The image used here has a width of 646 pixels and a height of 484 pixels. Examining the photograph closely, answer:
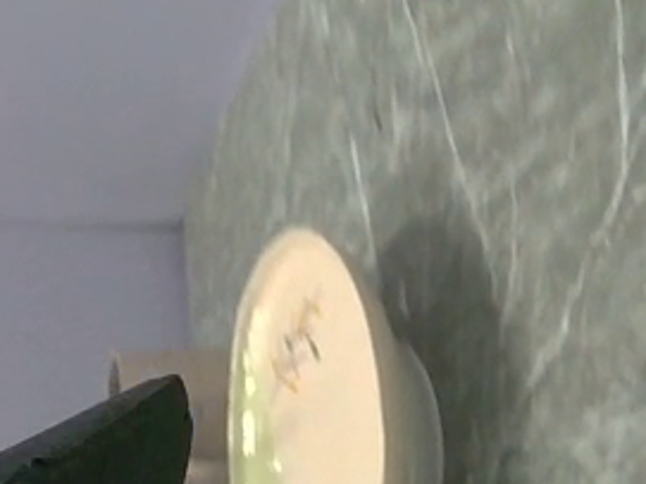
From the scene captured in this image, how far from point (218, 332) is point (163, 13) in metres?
0.284

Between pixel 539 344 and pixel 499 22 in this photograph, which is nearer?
pixel 539 344

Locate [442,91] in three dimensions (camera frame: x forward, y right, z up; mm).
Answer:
(466, 60, 74)

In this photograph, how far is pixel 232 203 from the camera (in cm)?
83.7

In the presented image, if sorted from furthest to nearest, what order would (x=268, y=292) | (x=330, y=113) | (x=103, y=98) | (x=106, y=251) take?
(x=106, y=251), (x=103, y=98), (x=330, y=113), (x=268, y=292)

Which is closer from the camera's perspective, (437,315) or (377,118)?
(437,315)

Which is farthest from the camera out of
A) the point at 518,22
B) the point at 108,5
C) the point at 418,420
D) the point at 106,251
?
the point at 106,251

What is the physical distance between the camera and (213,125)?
0.907 m

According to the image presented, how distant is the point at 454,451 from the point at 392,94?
20.2 cm

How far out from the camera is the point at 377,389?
392 mm

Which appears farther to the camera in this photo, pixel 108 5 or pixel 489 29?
pixel 108 5

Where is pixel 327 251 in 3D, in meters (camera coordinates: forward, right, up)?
(0.441, 0.003, -0.005)

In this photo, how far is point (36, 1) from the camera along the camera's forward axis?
0.727 m

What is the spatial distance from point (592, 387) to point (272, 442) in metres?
0.233

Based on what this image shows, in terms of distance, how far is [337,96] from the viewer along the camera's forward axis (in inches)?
23.78

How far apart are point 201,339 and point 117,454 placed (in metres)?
0.812

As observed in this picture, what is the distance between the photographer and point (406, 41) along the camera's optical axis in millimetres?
509

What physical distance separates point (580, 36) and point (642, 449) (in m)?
0.159

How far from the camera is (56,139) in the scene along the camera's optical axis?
897 millimetres

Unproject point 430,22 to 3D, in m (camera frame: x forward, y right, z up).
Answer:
(0.480, 0.055, 0.112)

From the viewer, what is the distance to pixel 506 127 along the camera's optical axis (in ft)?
1.329

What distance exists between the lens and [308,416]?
1.564ft

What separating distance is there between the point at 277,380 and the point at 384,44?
0.196 m
